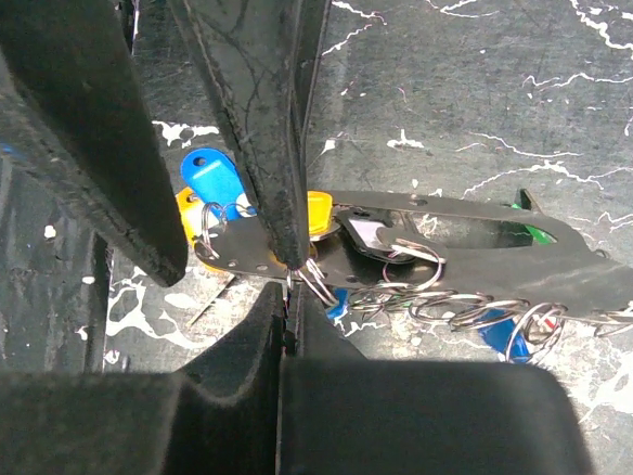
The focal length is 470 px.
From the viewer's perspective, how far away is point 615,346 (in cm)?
21.2

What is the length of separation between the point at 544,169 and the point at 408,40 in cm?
8.6

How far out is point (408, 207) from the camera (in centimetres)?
18.1

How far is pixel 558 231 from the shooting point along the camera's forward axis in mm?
175

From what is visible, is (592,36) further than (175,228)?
Yes

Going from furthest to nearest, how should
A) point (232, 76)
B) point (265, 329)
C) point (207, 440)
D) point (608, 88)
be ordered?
1. point (608, 88)
2. point (265, 329)
3. point (232, 76)
4. point (207, 440)

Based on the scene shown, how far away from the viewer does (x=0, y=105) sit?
0.222ft

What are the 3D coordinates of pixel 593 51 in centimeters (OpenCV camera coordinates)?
(12.6, -8.5, 21.2)

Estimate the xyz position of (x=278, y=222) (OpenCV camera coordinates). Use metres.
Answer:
(-0.008, -0.003, 0.094)

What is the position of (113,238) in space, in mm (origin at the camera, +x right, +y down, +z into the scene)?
(-40, 0, 93)

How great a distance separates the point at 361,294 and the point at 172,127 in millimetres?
126

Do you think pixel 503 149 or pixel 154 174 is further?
pixel 503 149

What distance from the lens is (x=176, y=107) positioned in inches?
8.63

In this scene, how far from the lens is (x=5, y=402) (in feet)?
0.104

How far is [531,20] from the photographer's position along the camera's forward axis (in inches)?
8.40

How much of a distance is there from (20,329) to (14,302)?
0.013 metres

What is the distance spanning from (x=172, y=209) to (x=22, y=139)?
4.3 cm

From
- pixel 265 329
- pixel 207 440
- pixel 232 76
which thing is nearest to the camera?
pixel 207 440

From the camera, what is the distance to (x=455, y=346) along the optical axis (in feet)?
0.704

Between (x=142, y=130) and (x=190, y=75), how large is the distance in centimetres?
12.5

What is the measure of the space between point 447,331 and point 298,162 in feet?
0.512

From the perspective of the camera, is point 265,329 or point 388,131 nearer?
point 265,329

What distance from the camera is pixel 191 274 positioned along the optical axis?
0.219 meters
